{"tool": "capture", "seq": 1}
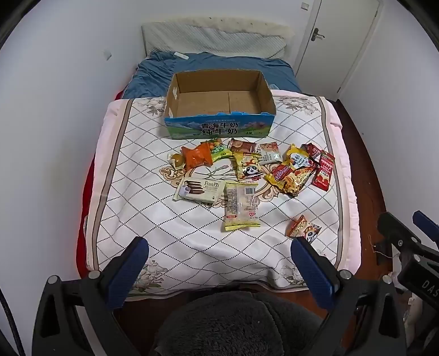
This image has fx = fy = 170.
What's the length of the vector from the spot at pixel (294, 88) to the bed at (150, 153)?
approx 129.6 cm

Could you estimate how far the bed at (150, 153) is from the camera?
Roughly 51.9 cm.

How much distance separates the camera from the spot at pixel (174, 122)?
I'd estimate 47.9 cm.

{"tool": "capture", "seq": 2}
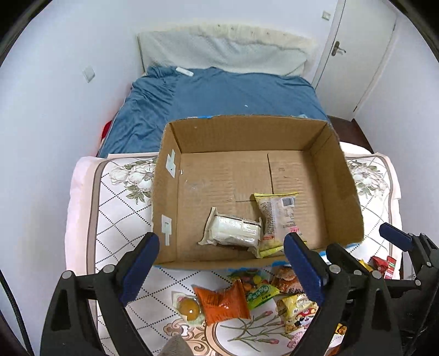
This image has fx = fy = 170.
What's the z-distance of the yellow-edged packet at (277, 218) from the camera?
I'd say 28.3 cm.

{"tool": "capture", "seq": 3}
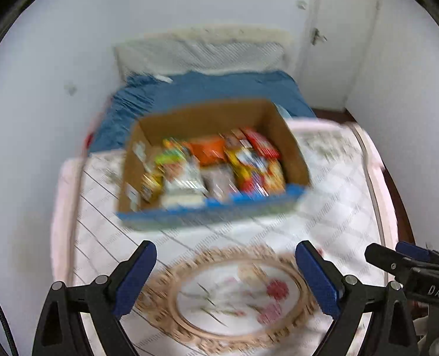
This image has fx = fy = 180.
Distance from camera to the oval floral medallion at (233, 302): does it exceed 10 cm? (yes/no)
Yes.

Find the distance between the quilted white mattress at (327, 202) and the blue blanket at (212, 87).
Estimated: 118.3 cm.

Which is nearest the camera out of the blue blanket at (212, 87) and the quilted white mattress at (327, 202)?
That would be the quilted white mattress.

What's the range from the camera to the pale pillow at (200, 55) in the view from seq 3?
Maybe 127.0 cm.

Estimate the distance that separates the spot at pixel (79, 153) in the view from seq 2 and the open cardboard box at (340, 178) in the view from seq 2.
Looks like 101.6 cm.

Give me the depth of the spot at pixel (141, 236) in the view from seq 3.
Close to 34.1 cm.

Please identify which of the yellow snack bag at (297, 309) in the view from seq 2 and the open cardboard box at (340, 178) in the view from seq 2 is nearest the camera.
The yellow snack bag, I think.

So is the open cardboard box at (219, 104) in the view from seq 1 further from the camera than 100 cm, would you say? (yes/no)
No.

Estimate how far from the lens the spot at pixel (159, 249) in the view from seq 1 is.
Looks like 39.5 cm.

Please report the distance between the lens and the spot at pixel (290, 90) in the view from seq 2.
I'd estimate 108.1 cm.

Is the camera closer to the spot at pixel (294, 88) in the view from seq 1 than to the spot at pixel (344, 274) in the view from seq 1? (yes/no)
No.

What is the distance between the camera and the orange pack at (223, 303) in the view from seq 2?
I'd estimate 23.4 cm.

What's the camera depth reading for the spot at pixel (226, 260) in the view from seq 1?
41.1 cm or so.

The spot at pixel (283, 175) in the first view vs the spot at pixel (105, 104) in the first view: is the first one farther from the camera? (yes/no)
No.

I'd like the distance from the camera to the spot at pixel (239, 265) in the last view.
I'd say 30.9 cm.

